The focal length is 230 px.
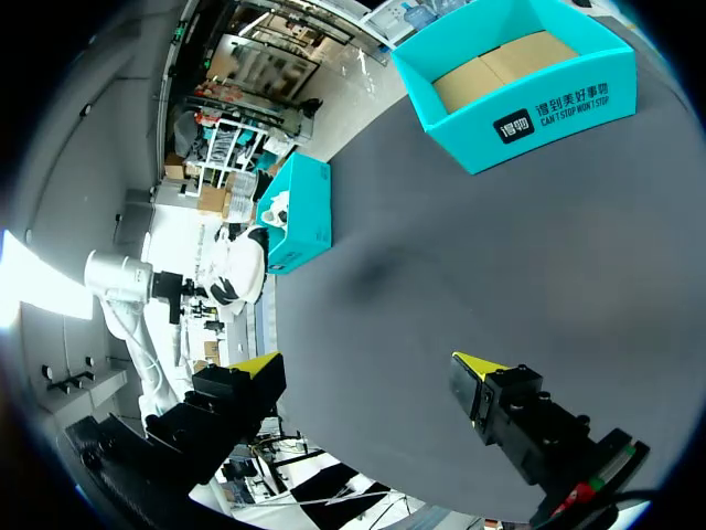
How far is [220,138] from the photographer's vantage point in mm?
2523

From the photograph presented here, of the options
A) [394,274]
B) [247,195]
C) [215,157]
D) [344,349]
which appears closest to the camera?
[394,274]

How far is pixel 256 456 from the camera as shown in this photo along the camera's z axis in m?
1.46

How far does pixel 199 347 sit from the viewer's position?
338.3 centimetres

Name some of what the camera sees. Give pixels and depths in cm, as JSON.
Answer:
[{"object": "lifted shoe", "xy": [238, 272], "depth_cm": 33.3}]

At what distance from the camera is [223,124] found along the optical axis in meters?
2.35

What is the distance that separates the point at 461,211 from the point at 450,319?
182 mm

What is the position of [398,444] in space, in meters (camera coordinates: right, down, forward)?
(0.066, 0.373, 0.397)

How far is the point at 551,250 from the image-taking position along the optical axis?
0.804ft

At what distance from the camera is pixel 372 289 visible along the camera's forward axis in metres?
0.51

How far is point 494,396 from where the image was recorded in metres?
0.06

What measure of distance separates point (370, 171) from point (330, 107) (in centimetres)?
288.5

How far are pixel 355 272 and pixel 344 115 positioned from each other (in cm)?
249.9

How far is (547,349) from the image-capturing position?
0.23 metres

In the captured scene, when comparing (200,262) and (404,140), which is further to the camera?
(200,262)

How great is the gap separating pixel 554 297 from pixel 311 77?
5.51 m

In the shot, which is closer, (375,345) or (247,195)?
(375,345)

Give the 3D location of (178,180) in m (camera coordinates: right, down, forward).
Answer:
(-4.057, -1.949, 3.409)
